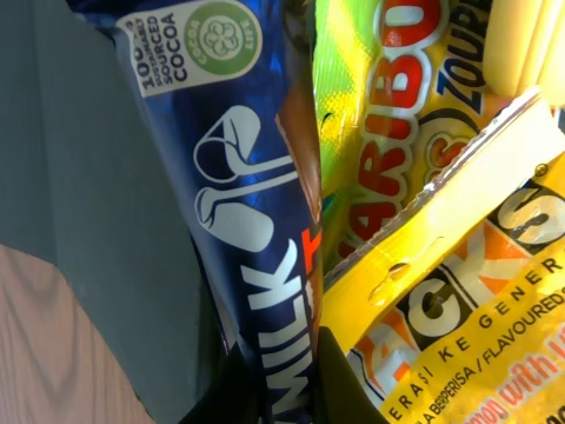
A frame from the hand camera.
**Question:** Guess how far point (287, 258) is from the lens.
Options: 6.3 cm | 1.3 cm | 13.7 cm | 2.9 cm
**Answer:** 6.3 cm

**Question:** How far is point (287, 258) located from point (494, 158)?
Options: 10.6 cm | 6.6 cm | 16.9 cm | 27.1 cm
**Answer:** 6.6 cm

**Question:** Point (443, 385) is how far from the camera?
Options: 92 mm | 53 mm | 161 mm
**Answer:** 92 mm

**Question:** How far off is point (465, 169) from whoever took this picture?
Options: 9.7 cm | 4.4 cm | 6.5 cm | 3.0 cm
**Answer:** 9.7 cm

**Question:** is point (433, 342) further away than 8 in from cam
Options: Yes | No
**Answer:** No

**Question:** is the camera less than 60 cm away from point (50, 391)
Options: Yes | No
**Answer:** Yes

